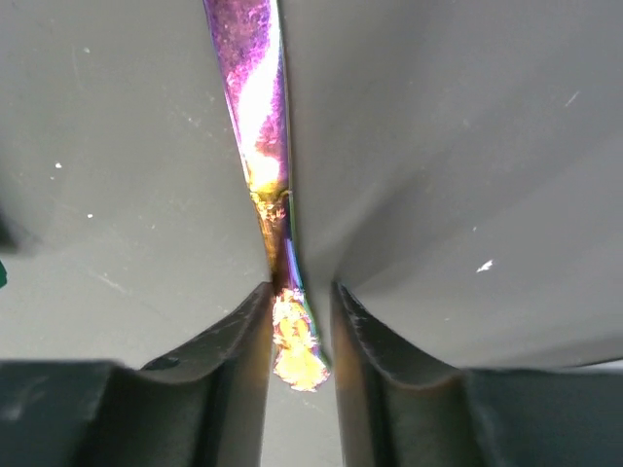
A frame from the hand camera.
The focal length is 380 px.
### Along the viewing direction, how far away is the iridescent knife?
I'd estimate 98 mm.

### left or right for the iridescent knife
I'd say left.

